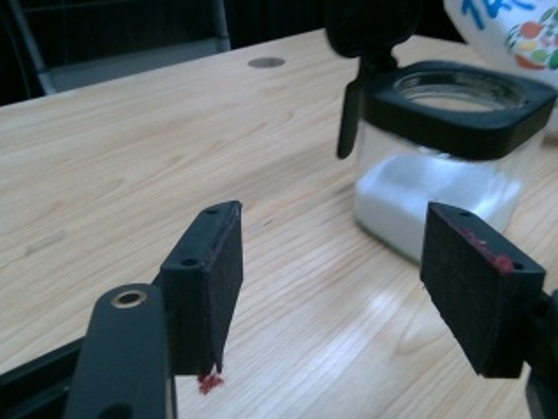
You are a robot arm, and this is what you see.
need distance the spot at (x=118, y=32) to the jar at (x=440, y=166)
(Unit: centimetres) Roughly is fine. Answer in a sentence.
The 3D distance between the spot at (x=118, y=32) and the jar at (x=440, y=166) comes to 165 cm.
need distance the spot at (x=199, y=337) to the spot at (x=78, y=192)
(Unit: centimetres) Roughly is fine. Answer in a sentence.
The 3D distance between the spot at (x=199, y=337) and the spot at (x=78, y=192) comes to 24 cm.
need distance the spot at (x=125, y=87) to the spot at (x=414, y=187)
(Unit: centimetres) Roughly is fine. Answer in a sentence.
The 3D distance between the spot at (x=125, y=87) and the spot at (x=414, y=187) comes to 38 cm.
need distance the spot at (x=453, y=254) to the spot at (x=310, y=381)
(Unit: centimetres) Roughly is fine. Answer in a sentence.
The 3D distance between the spot at (x=453, y=254) and the spot at (x=310, y=381) comes to 9 cm.
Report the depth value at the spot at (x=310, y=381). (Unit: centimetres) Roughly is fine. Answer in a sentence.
The spot at (x=310, y=381) is at a depth of 15 cm.
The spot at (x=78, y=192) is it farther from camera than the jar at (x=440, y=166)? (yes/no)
Yes.
